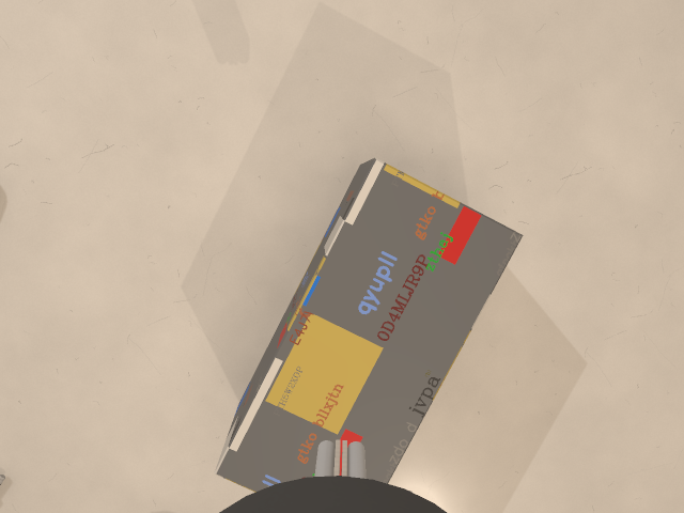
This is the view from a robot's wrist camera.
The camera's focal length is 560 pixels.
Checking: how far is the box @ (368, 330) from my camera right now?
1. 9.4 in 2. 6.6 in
1
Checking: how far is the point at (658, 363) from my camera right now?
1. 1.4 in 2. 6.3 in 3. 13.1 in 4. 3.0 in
3
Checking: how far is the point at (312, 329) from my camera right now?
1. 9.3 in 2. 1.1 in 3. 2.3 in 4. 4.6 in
1
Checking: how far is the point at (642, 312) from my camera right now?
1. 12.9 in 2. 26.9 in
1
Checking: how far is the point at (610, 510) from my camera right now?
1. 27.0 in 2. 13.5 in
2
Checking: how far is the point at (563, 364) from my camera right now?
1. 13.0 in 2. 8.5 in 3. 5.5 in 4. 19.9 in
1
